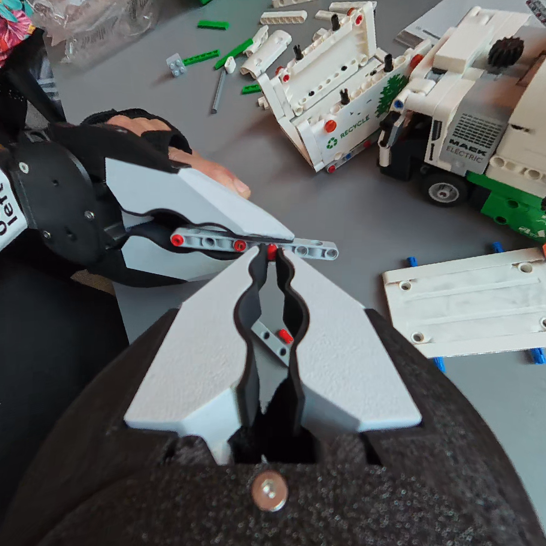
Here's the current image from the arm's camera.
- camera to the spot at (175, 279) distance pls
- About 181 mm.
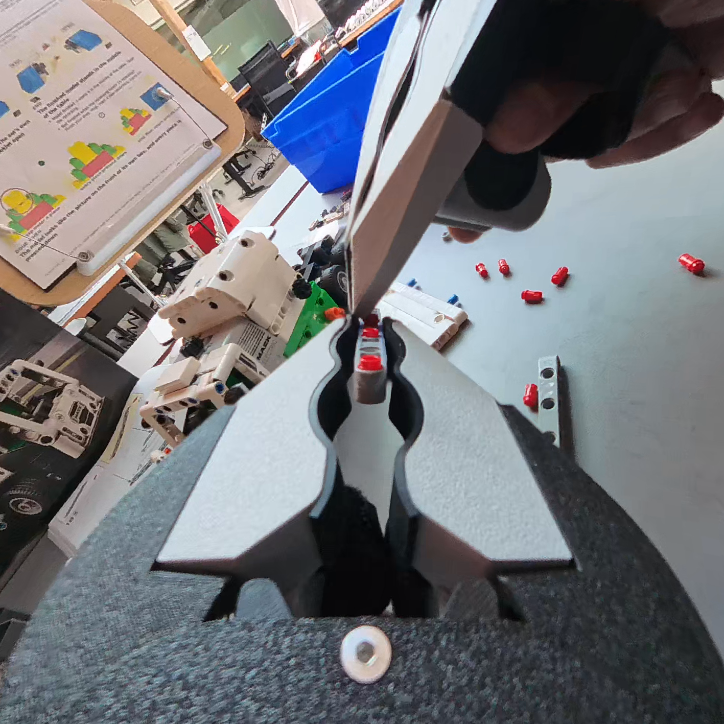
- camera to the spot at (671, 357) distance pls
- About 159 mm.
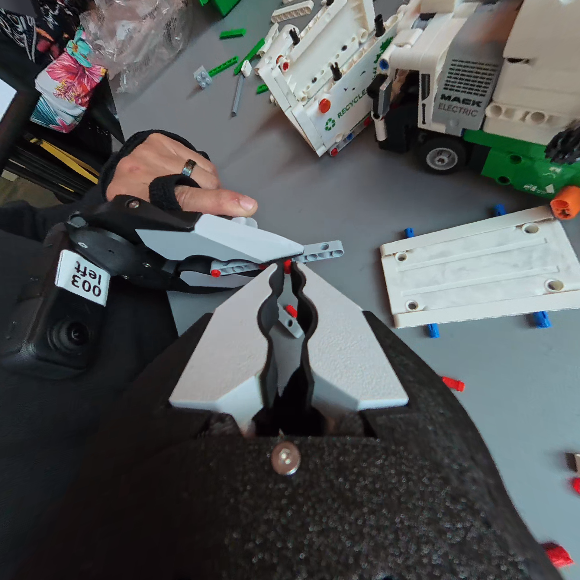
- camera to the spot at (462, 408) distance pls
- About 62 mm.
